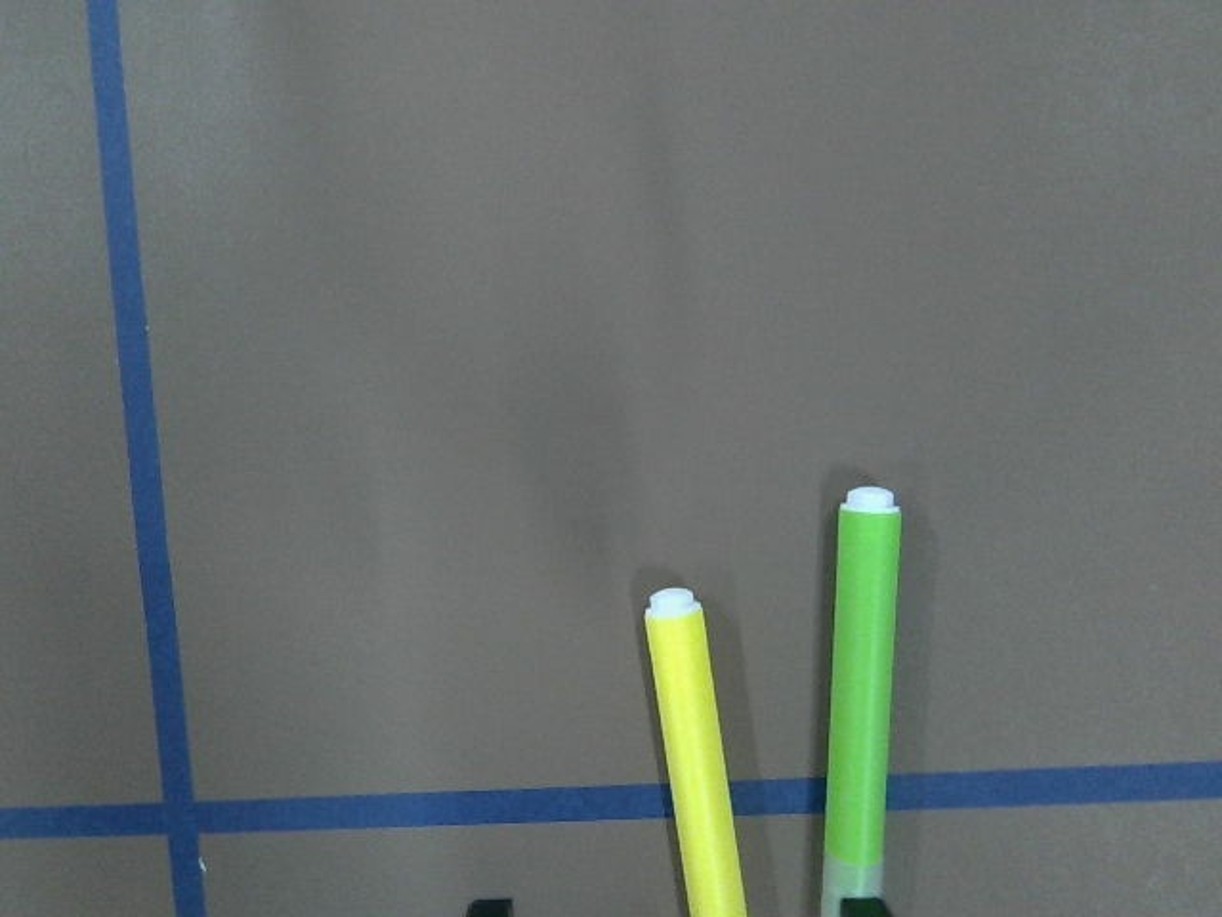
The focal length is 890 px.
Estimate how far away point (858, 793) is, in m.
0.234
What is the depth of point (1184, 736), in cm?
23.4
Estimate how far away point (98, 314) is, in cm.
26.9
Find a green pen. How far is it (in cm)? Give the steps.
Location: (867, 554)
Edges: (831, 701), (890, 704)
Apparent span = sqrt((890 - 831)^2 + (704 - 701)^2) = 59 px
Actual span ≈ 1.5 cm
Depth = focal length * actual span / apparent span = 890 * 1.5 / 59 = 22.6 cm
